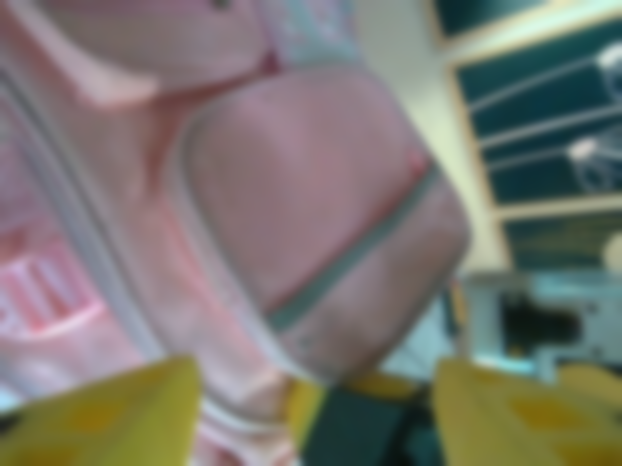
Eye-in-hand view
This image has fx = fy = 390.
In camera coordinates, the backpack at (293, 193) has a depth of 7.1 inches.
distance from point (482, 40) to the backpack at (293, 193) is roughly 16.5 inches
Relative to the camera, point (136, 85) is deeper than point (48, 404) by 3.4 inches.
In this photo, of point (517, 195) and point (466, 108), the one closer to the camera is point (466, 108).
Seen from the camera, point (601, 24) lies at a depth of 16.5 inches.
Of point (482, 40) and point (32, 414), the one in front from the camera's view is point (32, 414).
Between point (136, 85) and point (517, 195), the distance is 26.5 inches.
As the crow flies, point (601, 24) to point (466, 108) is 6.6 inches.
